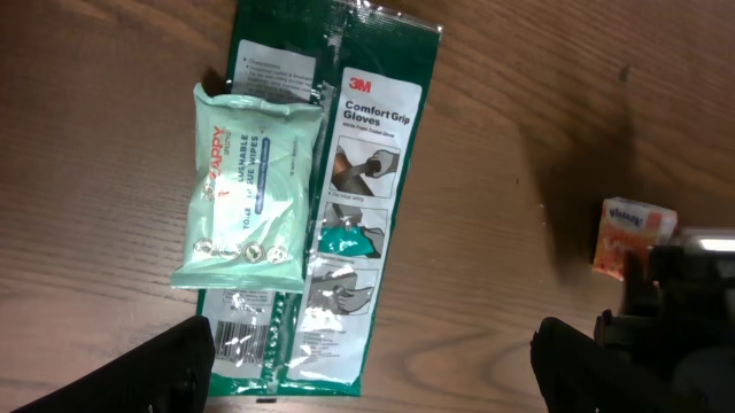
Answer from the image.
alignment offset from the gripper axis to the long dark green glove pack seen at (338, 55) - 0.9 inches left / 2.1 inches up
Image up/down needed from the gripper's centerline for the light green wipes pack seen at (256, 133) - up
lateral gap from the jaws to the light green wipes pack seen at (256, 133) - 2.7 inches left
